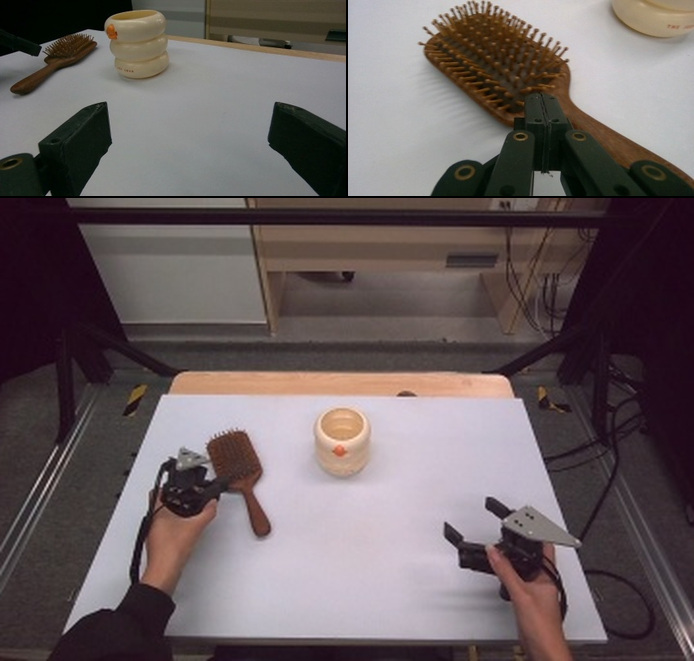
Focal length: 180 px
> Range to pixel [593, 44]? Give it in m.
It's roughly 0.195 m from the lens.
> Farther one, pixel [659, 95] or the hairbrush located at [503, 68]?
Pixel [659, 95] is deeper.
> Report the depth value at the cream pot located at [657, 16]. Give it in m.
The cream pot located at [657, 16] sits about 0.182 m away.
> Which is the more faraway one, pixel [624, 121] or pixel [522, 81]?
It would be pixel [624, 121].
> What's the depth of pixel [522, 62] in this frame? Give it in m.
Somewhere near 0.132 m.
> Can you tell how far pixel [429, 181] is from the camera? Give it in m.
0.121 m, roughly.
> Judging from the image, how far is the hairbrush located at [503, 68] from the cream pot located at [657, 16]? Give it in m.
About 0.175 m.
